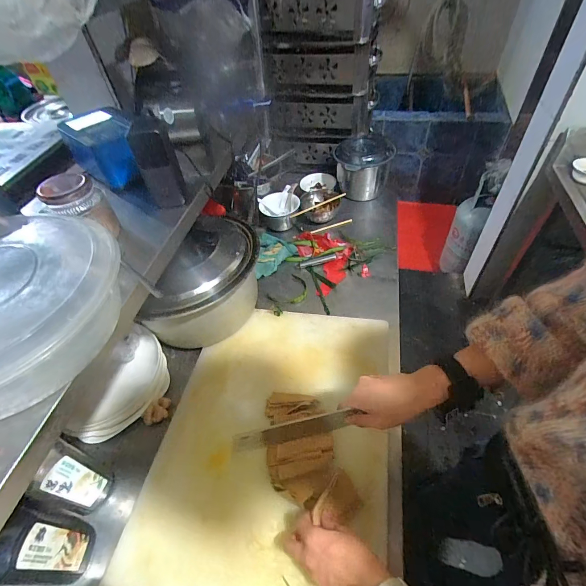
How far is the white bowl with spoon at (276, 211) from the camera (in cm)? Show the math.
Edges: (286, 184), (286, 231)
Actual size across the line of sight ≈ 13.9 cm
Size in pixels = 231 - 184 = 47 px
Focal length ≈ 330 px
Depth = focal length × actual size / size in pixels = 330 × 13.9 / 47 = 97.6 cm
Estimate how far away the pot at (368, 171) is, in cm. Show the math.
Edges: (364, 134), (364, 201)
Actual size across the line of sight ≈ 21.5 cm
Size in pixels = 201 - 134 = 67 px
Depth = focal length × actual size / size in pixels = 330 × 21.5 / 67 = 105.9 cm
